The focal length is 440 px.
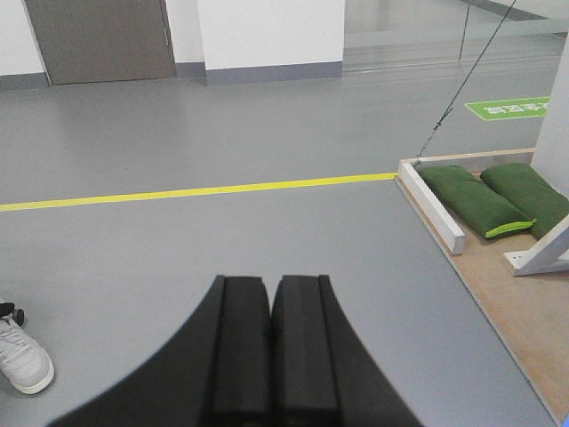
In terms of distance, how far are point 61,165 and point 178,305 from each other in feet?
3.948

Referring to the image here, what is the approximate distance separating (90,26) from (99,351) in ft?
8.318

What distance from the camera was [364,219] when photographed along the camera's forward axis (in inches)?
64.49

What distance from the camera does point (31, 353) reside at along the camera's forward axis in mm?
1119

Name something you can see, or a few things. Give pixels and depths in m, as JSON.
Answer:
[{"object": "white shoe", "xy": [22, 357], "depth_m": 1.105}, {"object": "white wooden rail", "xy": [430, 209], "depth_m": 1.564}]

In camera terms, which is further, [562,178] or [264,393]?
[562,178]

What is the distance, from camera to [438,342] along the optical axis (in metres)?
1.165

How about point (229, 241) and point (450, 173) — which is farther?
point (450, 173)

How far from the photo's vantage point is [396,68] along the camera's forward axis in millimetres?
3162

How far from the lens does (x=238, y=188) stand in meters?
1.876

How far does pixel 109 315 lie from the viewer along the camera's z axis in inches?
51.18

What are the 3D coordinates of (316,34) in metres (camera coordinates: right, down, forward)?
(0.293, -1.061, 2.923)

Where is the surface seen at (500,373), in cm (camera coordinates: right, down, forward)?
(55.4, 43.7, 107.8)

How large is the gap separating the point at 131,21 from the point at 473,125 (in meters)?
2.293

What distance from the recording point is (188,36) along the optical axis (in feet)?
10.156

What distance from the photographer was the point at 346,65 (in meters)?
3.190

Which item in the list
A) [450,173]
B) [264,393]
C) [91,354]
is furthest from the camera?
[450,173]

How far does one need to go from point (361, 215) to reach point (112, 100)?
6.453 ft
